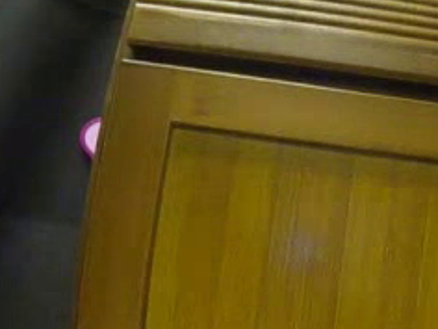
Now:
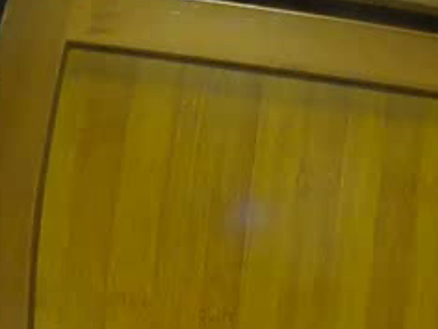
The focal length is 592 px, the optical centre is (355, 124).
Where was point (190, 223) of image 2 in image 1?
[287, 288]
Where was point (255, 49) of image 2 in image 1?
[346, 130]
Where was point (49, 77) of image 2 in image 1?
[155, 154]
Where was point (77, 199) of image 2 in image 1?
[184, 266]
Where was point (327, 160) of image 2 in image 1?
[411, 231]
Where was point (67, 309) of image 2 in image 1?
out of view
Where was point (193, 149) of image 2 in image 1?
[291, 222]
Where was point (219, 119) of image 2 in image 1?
[314, 195]
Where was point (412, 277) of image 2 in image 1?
out of view
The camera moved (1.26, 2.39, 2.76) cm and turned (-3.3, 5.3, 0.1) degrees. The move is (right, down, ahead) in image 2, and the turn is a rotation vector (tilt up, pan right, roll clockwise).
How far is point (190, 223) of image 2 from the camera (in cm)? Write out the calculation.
Match in image 1: (287, 288)
Lens distortion: too large to triangulate
Depth by eye ≈ 23.3 cm
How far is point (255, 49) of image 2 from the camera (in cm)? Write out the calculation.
Match in image 1: (346, 130)
Lens distortion: too large to triangulate
Depth by eye ≈ 24.9 cm
